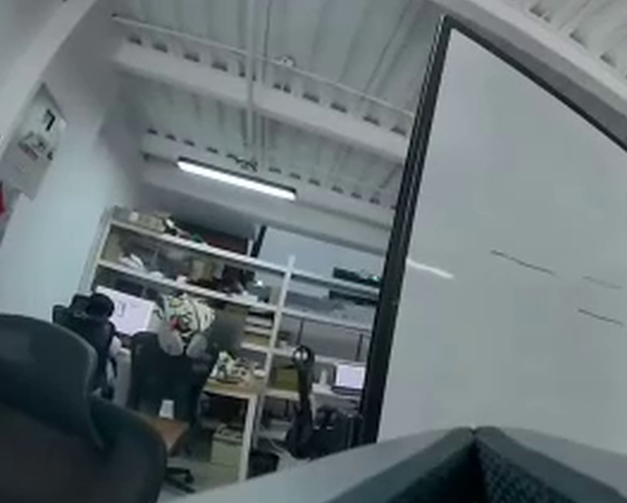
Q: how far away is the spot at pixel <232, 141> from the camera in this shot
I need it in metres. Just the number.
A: 4.17
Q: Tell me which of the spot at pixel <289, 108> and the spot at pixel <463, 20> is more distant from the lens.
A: spot at pixel <289, 108>
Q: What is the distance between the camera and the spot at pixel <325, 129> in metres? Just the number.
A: 2.97
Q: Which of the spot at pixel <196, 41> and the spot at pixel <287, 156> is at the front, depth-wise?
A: spot at pixel <196, 41>
